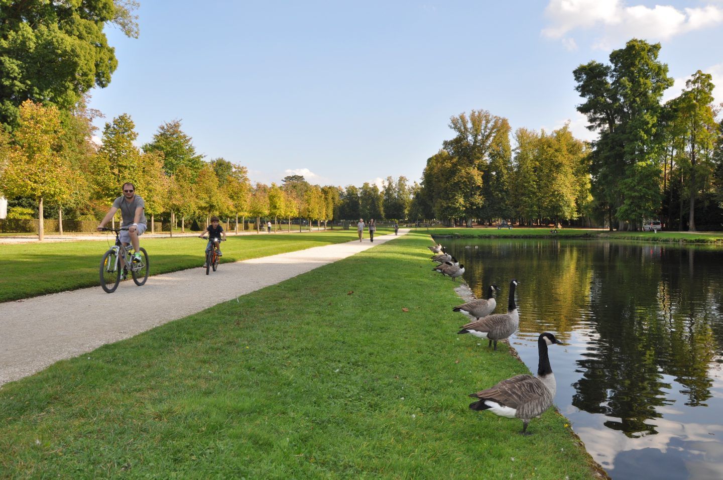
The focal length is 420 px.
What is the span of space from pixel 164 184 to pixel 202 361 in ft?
135

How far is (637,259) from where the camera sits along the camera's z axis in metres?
28.0

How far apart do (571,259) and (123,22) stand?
4241 cm

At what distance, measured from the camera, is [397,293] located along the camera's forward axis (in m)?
11.8

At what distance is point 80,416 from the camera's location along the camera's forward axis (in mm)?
3984

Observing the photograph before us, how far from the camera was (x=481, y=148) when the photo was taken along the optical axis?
3110 inches

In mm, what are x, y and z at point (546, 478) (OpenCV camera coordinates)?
(1738, 2248, 3914)

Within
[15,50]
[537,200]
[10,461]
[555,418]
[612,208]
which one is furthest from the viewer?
[537,200]

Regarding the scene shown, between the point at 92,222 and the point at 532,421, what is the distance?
60562mm

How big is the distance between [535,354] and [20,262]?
1750 cm

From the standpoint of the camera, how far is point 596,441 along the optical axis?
5.47 meters

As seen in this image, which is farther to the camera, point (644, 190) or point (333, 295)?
point (644, 190)

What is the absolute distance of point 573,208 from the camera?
245 ft

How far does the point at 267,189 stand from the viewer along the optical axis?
257ft

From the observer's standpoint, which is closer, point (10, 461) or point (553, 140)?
point (10, 461)

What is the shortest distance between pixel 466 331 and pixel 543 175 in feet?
252

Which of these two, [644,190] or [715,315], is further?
[644,190]

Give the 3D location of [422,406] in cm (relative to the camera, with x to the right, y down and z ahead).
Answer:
(73, 201, 500)

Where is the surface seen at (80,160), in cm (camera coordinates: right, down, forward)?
(-2819, -792, 4162)

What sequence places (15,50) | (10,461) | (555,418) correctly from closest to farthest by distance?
(10,461) < (555,418) < (15,50)

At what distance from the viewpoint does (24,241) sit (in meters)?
29.6

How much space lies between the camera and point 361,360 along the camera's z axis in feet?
20.4

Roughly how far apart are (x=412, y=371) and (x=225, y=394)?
2690 millimetres
